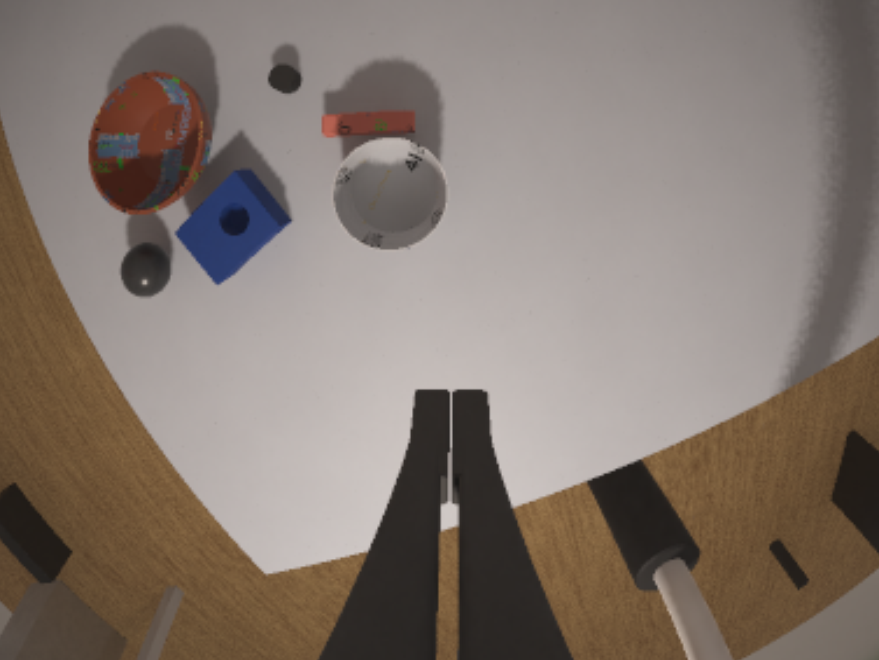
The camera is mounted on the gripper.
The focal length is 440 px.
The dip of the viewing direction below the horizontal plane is 69 degrees.
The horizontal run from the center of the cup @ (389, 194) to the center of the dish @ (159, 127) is 169 mm.
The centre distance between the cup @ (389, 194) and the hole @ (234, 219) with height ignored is 102 mm.
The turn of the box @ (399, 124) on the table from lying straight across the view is 0 degrees.
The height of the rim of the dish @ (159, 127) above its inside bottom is 39 mm.
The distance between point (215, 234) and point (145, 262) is 58 mm.
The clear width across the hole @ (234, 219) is 21 mm.
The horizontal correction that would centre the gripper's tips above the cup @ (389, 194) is 56 mm.
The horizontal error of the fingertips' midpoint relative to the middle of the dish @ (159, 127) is 211 mm.
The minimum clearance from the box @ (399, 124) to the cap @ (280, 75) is 30 mm.
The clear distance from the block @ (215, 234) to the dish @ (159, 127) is 13 mm.
